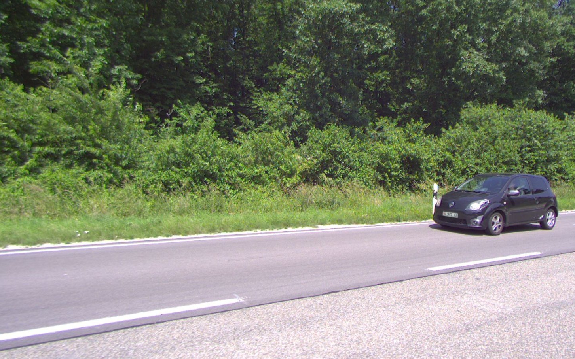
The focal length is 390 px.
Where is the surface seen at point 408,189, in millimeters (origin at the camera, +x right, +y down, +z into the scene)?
(5739, 470, 18065)

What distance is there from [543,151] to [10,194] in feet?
83.3

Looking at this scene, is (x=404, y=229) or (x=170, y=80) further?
(x=170, y=80)

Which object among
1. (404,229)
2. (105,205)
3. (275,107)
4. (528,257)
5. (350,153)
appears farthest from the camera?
(275,107)

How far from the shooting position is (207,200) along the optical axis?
1121cm

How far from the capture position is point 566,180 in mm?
20526

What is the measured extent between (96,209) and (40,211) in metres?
1.14

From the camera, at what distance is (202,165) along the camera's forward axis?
13.2 meters

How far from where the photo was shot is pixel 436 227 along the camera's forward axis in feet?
31.0

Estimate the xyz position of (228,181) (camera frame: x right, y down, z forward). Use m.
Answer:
(-2.09, 0.07, 14.12)

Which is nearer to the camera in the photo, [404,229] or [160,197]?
[404,229]

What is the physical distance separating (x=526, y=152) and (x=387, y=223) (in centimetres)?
1618

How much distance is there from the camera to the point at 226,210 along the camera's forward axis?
36.4ft

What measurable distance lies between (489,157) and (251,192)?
13642 mm

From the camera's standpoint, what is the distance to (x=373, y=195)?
46.5 ft

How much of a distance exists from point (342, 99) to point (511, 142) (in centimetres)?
1004

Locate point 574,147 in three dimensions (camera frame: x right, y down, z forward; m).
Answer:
(19.25, -2.04, 25.02)

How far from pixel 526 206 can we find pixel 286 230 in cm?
623

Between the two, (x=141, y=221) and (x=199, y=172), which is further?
(x=199, y=172)

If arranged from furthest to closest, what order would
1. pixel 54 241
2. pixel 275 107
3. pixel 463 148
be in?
pixel 275 107, pixel 463 148, pixel 54 241

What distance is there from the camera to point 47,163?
35.8 feet

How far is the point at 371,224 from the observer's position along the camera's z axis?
9.88 m

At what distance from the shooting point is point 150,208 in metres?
11.1
